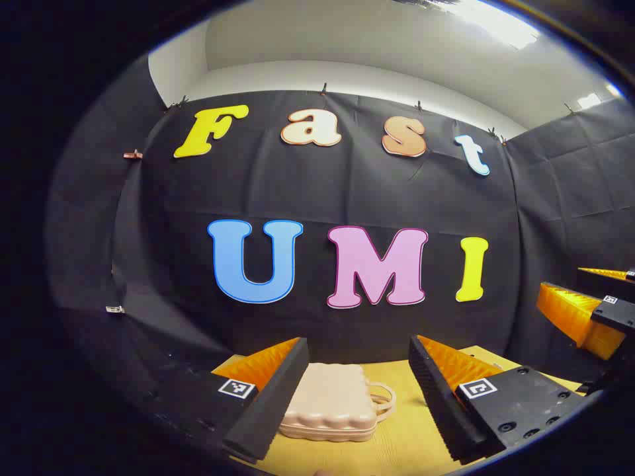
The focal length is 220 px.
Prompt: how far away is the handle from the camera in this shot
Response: 42.5 centimeters

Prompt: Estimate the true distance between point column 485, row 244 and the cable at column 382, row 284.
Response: I can't find the cable in this picture.

